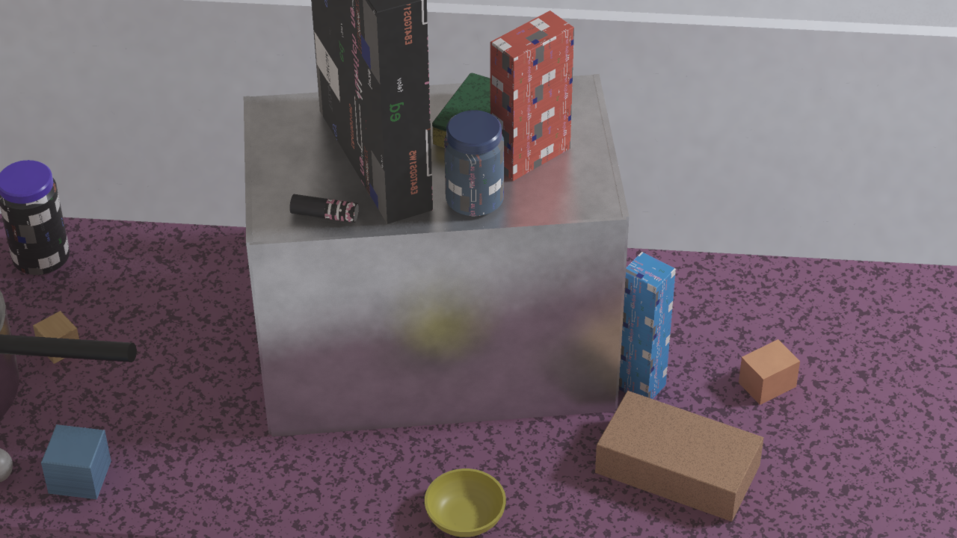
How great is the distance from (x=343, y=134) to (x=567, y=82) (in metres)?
0.251

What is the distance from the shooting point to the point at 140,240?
2620mm

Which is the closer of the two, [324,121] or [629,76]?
[324,121]

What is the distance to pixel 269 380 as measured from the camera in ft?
7.610

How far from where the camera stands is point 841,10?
4.020m

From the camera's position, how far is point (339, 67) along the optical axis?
2.187 metres

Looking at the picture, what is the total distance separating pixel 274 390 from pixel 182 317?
9.60 inches

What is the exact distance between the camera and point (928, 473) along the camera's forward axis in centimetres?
234.1

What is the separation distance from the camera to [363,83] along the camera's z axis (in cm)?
211.4

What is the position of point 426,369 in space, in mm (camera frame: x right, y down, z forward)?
(-58, 113, 2330)

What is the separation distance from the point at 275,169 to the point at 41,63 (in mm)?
757

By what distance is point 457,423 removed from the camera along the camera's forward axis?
239.9 centimetres

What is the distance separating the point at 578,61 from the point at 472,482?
72.1 cm

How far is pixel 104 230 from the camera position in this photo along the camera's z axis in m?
2.633

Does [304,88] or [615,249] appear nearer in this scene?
[615,249]

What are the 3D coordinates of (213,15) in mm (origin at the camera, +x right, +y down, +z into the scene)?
(-356, -341, 2795)

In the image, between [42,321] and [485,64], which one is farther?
[485,64]
